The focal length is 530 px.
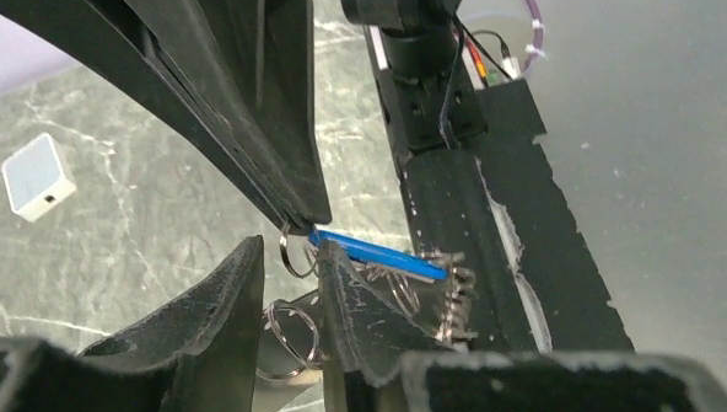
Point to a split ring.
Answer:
[291, 330]

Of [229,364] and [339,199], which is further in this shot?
[339,199]

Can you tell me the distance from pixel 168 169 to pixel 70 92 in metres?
0.259

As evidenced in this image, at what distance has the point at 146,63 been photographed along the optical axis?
0.129 meters

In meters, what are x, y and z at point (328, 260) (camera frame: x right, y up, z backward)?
(-0.008, -0.012, -0.120)

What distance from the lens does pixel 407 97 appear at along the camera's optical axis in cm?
49.5

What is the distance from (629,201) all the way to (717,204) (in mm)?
53

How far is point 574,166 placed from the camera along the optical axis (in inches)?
16.77

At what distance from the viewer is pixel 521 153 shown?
17.44 inches

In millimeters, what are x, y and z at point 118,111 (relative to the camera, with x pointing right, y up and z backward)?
(-305, 117, -629)

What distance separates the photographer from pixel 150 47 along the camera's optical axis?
128mm

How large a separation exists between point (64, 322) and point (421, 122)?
38.3 cm

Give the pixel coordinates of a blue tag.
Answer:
[378,252]

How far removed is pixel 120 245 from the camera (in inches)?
20.20

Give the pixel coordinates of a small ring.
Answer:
[291,247]

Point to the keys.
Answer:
(457, 311)

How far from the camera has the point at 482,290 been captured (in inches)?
15.59

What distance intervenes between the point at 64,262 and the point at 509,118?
0.456 meters

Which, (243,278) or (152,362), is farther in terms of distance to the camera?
(243,278)

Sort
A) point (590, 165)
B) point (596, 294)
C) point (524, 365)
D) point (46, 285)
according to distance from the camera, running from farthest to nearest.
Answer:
point (46, 285) → point (590, 165) → point (596, 294) → point (524, 365)

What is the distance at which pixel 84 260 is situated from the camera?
51.6 cm
